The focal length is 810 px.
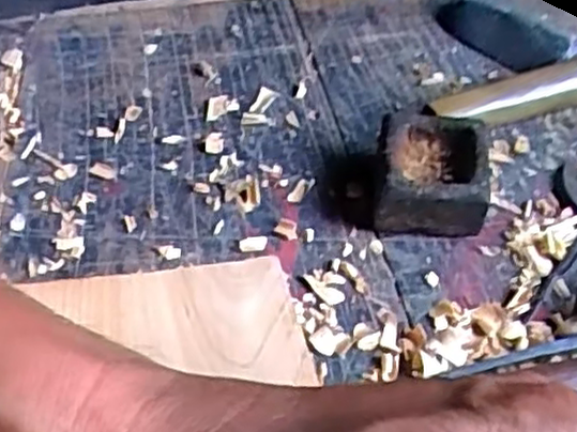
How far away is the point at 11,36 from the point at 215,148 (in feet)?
0.45

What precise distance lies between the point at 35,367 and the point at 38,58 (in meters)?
0.29

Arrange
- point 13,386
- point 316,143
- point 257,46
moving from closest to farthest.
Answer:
1. point 13,386
2. point 316,143
3. point 257,46

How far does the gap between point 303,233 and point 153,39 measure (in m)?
0.16

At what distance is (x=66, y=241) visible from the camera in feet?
1.11

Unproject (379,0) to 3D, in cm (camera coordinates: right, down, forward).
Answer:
(5.2, -12.2, 45.7)

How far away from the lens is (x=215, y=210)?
35.3 cm

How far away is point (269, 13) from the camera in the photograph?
0.45 metres

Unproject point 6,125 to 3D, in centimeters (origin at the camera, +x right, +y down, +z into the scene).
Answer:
(-13.3, -4.3, 38.0)

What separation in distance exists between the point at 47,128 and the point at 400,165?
167 millimetres

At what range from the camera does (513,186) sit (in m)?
0.36

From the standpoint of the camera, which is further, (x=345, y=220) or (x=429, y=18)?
(x=429, y=18)

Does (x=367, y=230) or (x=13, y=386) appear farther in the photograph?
(x=367, y=230)

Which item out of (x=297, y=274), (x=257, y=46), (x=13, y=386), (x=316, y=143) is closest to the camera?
(x=13, y=386)

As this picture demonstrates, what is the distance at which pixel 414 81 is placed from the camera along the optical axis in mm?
412

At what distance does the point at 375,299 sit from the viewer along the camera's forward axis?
0.33m

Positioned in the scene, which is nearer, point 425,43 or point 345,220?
point 345,220

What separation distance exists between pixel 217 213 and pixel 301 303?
5.9 centimetres

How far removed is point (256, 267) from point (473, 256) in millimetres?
118

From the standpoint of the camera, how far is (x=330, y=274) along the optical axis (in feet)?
1.08

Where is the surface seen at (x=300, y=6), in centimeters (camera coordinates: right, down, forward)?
(0.7, -11.8, 45.3)

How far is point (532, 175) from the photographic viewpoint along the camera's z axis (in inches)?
14.53

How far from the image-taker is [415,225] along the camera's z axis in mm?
336
